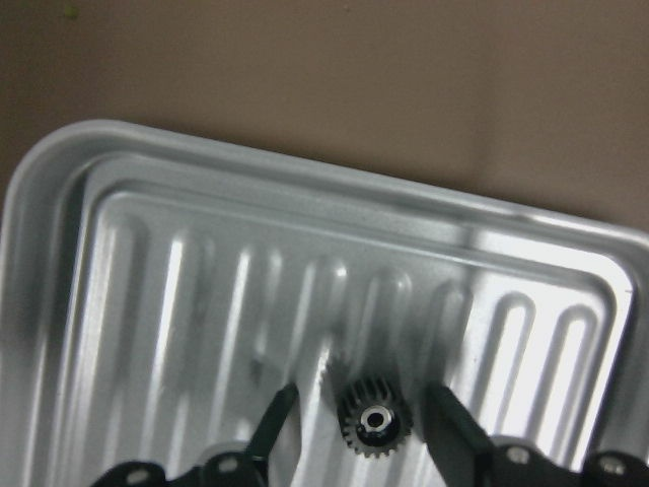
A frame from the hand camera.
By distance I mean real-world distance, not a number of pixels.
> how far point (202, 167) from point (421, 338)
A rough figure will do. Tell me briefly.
The distance separating point (202, 167) and point (421, 338) is roughly 0.08 m.
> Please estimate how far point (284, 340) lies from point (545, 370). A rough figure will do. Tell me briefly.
The Euclidean distance from point (284, 340) to point (545, 370) measures 0.08 m.
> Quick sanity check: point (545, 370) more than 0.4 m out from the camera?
Nope
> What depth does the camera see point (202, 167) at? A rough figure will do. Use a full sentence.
Seen from the camera, point (202, 167) lies at a depth of 0.14 m.
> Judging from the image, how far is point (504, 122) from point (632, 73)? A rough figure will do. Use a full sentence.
The real-world distance between point (504, 122) and point (632, 73) is approximately 0.04 m.
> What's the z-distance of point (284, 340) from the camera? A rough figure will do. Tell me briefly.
The depth at point (284, 340) is 0.15 m.
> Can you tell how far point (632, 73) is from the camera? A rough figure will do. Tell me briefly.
Point (632, 73) lies at roughly 0.14 m from the camera.
